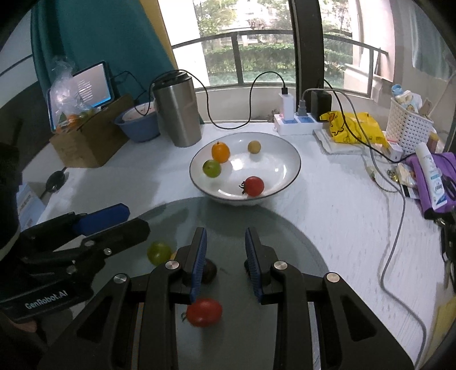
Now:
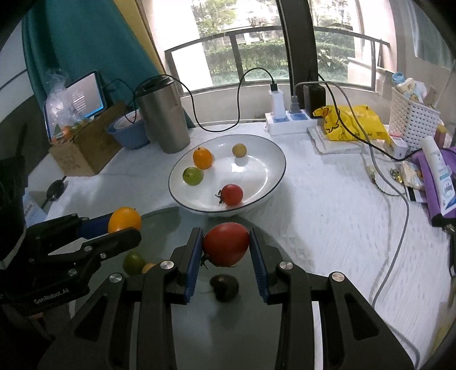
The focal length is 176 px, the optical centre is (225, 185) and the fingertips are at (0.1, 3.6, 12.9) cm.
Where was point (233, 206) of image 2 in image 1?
[256, 196]
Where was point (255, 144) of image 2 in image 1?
[270, 142]
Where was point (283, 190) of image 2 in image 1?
[297, 184]
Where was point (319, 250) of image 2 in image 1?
[331, 236]
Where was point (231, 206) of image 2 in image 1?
[253, 196]
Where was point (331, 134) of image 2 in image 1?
[337, 136]
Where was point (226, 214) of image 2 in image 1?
[250, 203]
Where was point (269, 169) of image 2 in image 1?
[285, 164]
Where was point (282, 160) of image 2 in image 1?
[296, 157]
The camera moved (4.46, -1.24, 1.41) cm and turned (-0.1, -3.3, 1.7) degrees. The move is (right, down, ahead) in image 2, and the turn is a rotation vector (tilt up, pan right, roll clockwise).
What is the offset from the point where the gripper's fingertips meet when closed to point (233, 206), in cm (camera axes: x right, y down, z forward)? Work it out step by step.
Same point in image 1: (256, 196)
Lens distortion: small
With the camera's turn undone = (256, 196) rotated by (0.1, 3.3, -1.7) degrees = (267, 195)
Parallax in x = 267 − 233 = 34 px
Pixels from centre = 267 − 225 = 42 px
Depth = (focal length × move right − pixels from centre × move ahead) ÷ parallax = (176 × 4.46 − 42 × 1.41) ÷ 34 = (784.96 − 59.22) ÷ 34 = 725.74 ÷ 34 = 21.3 cm
Right of the camera = (x − centre x) × depth ÷ focal length = (233 − 225) × 21.3 ÷ 176 = 1.0 cm
Down from the camera = (y − centre y) × depth ÷ focal length = (206 − 185) × 21.3 ÷ 176 = 2.5 cm
Offset = (right, down, depth) − fingertips = (1.0, 2.5, 21.3) − (0.1, 3.6, 12.9) = (0.9, -1.1, 8.4) cm
Is that point where the fingertips would close? no
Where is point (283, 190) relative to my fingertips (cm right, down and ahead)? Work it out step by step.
Same point in image 1: (297, 184)
Lens distortion: too large to triangulate
Depth by eye ≈ 23.4 cm
Right of the camera ≈ 8.0 cm
Down from the camera ≈ 0.7 cm
Offset = (right, down, depth) − fingertips = (8.0, 0.7, 23.4) − (0.1, 3.6, 12.9) = (7.9, -2.9, 10.5) cm
Is that point where the fingertips would close? no
